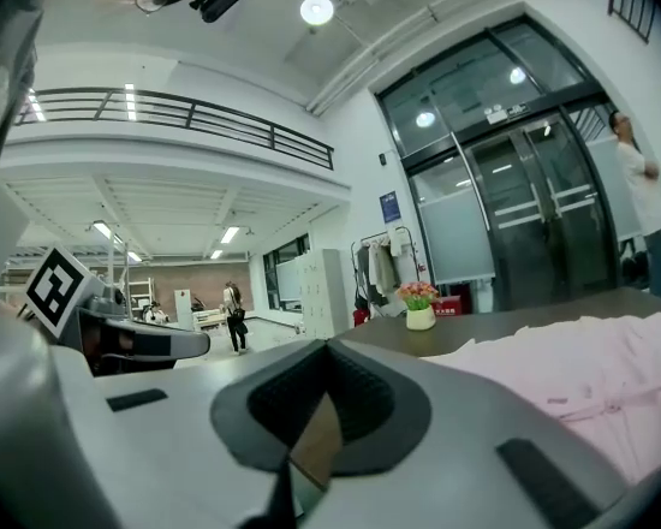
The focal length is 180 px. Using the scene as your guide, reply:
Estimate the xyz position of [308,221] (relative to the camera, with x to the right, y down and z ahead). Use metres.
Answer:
(-0.528, -1.014, 4.204)

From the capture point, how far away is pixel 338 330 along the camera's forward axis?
3.263 meters

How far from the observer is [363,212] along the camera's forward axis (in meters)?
3.051

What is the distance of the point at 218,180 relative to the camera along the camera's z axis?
1.848 metres

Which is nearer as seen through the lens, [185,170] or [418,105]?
[185,170]

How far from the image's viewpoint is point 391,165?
101.32 inches

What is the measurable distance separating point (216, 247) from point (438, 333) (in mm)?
5998

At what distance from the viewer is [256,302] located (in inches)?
271.52

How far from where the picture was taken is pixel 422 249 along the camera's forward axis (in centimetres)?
252.6

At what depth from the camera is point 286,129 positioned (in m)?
2.655

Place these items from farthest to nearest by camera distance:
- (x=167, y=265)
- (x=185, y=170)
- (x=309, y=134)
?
(x=167, y=265), (x=309, y=134), (x=185, y=170)

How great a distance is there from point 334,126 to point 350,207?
6.384 feet

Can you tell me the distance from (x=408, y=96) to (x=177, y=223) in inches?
209.64

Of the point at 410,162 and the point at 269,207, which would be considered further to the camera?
the point at 269,207

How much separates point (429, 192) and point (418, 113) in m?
1.505

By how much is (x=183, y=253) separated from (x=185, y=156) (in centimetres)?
528.2

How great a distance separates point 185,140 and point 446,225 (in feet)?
11.530

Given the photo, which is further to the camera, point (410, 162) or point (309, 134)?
point (309, 134)

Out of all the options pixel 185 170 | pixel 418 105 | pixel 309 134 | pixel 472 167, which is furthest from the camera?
pixel 309 134

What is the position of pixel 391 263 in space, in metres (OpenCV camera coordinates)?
(0.844, -0.004, 2.459)

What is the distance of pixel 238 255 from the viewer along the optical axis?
6400 mm

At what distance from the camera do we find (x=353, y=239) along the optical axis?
10.699 feet

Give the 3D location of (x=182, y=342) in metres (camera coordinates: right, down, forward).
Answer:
(-0.141, 0.077, 0.138)
